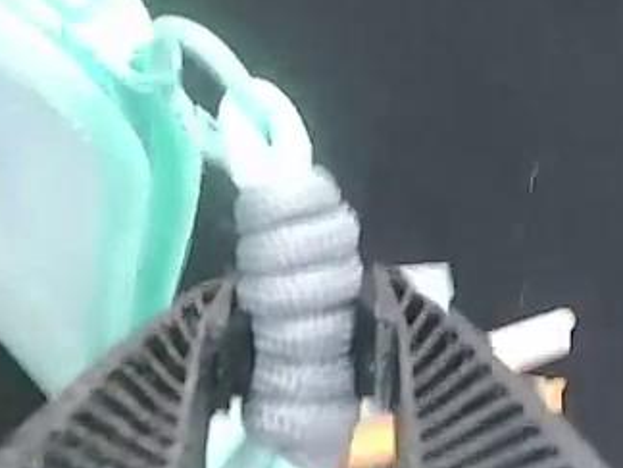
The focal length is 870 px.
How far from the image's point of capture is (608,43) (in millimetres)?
496

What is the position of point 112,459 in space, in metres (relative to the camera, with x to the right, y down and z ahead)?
(-0.021, 0.023, 0.094)

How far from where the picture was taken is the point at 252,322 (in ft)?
0.421

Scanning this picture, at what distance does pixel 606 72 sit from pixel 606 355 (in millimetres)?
169

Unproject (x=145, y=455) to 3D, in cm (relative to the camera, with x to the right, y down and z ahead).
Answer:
(-1.7, 2.3, 9.6)

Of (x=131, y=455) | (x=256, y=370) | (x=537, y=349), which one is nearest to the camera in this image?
(x=131, y=455)

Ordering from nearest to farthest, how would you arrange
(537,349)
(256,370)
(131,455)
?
1. (131,455)
2. (256,370)
3. (537,349)

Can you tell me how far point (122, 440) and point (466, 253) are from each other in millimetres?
324

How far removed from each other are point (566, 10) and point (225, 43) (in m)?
0.212

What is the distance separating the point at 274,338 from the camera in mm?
126

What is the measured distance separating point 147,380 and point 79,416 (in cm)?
1.1

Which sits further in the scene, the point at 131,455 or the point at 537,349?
the point at 537,349

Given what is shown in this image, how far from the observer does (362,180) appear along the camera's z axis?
403 millimetres

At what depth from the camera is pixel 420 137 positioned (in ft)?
1.388

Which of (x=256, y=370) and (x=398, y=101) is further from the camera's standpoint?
(x=398, y=101)

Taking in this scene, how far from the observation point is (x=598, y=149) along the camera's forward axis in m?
0.462

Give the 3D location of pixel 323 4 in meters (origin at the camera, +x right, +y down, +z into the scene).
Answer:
(0.006, -0.116, 0.434)

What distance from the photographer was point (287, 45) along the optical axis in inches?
16.43

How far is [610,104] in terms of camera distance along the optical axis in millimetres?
478

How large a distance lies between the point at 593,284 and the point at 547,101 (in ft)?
0.338

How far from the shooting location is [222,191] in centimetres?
37.5

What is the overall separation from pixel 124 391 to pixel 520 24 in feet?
1.372
